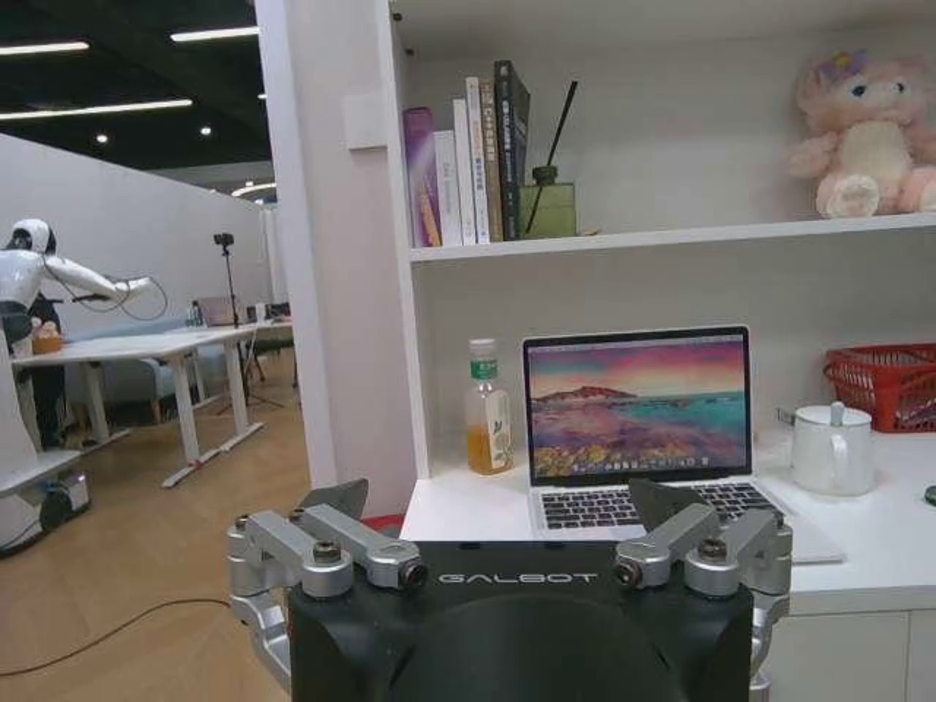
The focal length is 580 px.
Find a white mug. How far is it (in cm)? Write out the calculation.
Position in the image: (832, 446)
Edge pixels: (832, 404), (832, 496)
Apparent size = 496 - 404 = 92 px
Actual size: about 11.5 cm
Distance = focal length * actual size / apparent size = 580 * 11.5 / 92 = 72.5 cm
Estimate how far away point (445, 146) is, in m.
0.85
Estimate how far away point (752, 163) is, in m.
1.02
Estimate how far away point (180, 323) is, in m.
4.96
